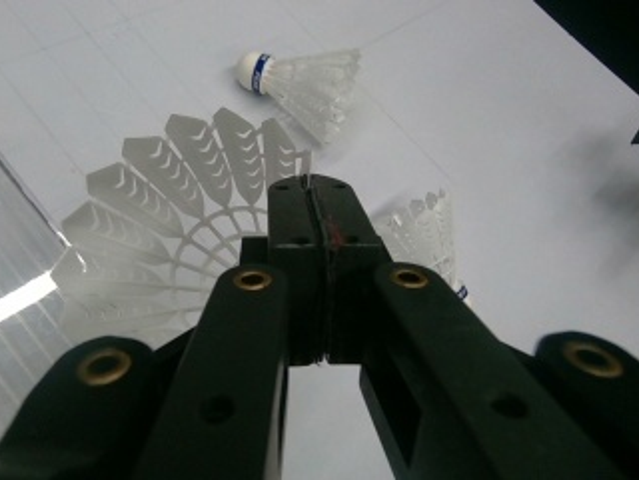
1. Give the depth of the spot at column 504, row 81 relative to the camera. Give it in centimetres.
41.0cm or so.
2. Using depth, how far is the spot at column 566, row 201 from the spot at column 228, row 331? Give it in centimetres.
I get 37.6cm.
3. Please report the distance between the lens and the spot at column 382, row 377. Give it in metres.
Looks like 0.083m.
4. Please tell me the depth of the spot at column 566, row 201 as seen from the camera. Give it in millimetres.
The spot at column 566, row 201 sits about 371mm away.
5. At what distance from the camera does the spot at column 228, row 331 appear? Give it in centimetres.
The spot at column 228, row 331 sits about 6.6cm away.
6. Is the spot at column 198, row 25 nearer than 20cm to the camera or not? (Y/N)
N
